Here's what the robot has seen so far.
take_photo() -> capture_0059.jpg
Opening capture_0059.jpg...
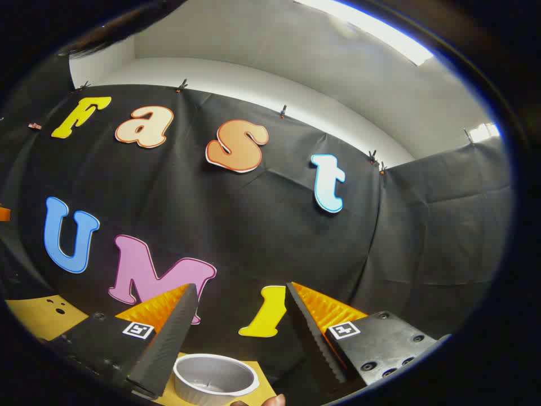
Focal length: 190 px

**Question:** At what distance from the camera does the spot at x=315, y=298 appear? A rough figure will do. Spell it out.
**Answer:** Eleven centimetres.

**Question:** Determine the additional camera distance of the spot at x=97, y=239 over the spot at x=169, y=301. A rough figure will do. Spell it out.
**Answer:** Twenty-seven centimetres.

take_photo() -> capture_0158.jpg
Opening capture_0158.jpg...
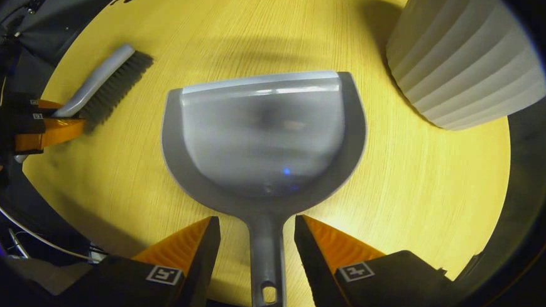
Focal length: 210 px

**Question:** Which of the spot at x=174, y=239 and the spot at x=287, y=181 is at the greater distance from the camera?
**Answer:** The spot at x=287, y=181.

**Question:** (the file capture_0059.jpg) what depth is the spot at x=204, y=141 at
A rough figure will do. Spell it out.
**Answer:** Sixty centimetres.

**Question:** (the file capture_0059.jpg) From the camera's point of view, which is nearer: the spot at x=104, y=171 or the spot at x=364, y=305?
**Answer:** The spot at x=104, y=171.

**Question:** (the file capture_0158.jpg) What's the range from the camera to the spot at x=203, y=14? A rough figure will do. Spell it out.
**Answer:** Twenty-three centimetres.

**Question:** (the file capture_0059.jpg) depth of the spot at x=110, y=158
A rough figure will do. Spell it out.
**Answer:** Forty-one centimetres.

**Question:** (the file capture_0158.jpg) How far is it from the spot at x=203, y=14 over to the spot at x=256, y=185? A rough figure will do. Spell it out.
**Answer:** Twenty-nine centimetres.

